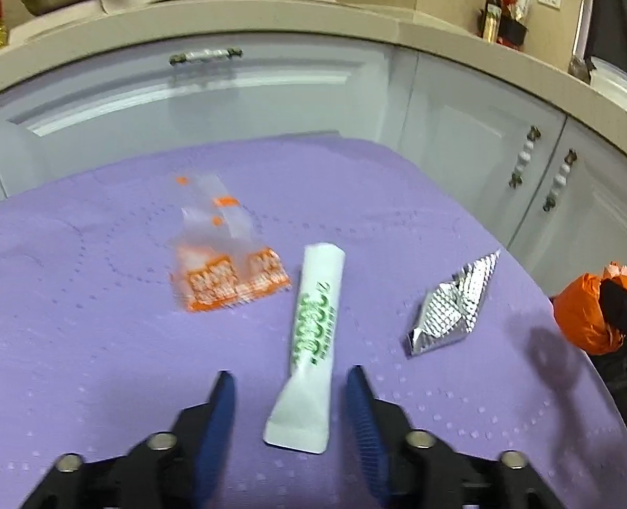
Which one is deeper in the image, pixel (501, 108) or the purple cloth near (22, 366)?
pixel (501, 108)

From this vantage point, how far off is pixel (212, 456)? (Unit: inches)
2.9

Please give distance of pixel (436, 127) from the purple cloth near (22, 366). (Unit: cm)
71.5

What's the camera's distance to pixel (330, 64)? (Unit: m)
0.566

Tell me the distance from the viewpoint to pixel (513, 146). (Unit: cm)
46.4

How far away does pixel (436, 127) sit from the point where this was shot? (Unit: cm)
60.5

